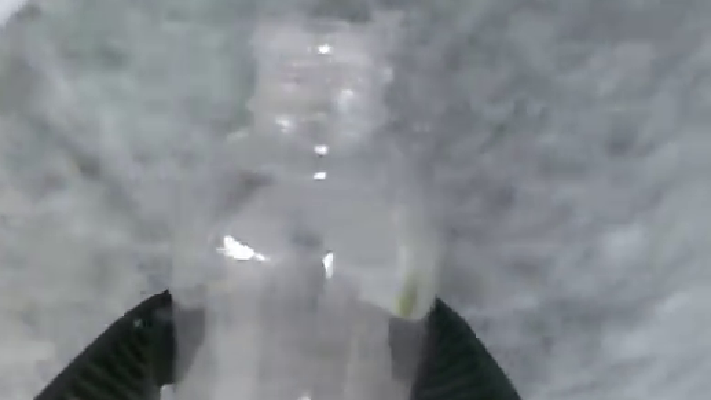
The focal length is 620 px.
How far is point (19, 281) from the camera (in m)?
0.128
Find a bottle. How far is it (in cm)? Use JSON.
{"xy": [307, 248], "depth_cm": 11.6}
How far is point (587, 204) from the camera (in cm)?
11.9
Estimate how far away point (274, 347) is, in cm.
12.5
